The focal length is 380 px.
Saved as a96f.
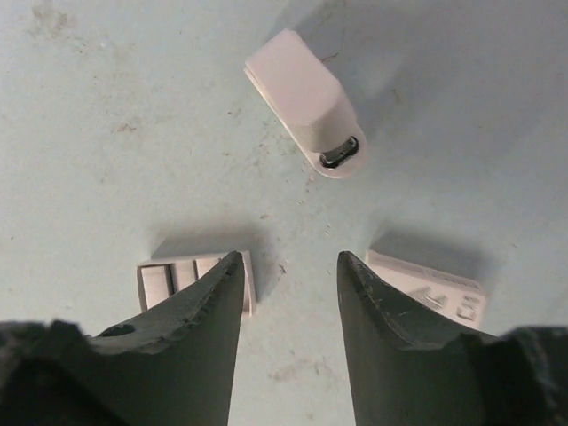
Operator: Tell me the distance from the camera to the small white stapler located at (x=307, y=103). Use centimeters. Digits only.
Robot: 12.3
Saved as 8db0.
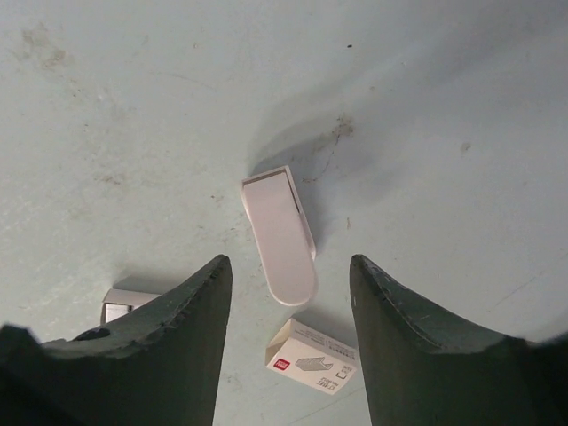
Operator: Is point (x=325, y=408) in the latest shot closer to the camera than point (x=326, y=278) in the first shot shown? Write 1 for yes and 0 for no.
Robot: 0
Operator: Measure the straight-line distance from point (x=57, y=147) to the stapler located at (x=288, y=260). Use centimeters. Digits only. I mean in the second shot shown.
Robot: 13.1
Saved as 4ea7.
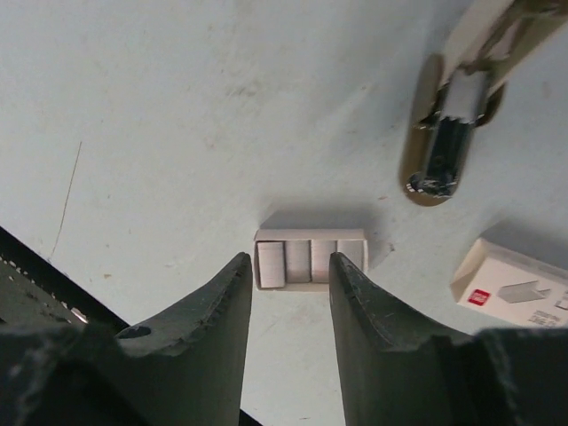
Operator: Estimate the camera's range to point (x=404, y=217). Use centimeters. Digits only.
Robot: 18.9
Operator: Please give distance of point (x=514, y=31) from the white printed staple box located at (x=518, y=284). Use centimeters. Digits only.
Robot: 11.7
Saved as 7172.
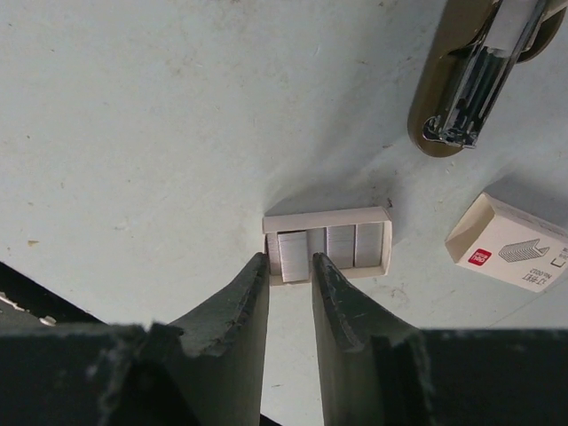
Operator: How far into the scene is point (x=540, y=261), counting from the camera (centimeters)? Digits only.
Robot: 17.4
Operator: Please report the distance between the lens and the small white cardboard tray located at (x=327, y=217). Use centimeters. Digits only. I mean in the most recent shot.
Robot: 16.4
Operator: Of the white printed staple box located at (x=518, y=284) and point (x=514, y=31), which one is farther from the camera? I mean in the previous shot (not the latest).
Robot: white printed staple box located at (x=518, y=284)
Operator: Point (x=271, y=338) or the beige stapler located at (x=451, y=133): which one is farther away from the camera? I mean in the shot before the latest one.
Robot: point (x=271, y=338)
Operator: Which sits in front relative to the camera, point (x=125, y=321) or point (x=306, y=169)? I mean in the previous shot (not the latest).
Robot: point (x=306, y=169)
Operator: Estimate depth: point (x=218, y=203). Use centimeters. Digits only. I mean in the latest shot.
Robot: 16.4
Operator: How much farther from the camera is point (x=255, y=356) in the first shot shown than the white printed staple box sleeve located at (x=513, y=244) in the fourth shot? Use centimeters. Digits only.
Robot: 2.9
